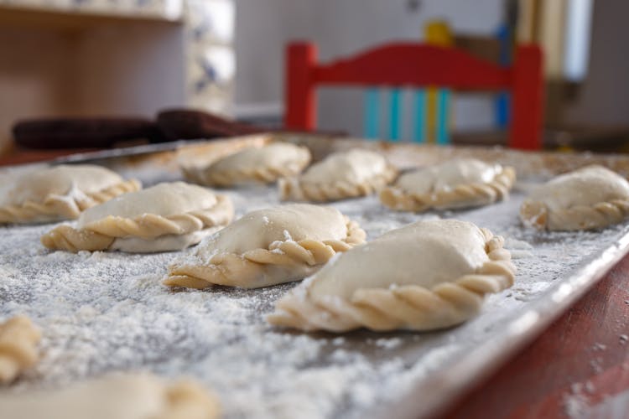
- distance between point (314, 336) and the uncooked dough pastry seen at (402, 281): 4.7 cm
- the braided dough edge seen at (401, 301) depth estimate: 46.9 cm
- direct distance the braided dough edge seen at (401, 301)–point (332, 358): 4.1 cm
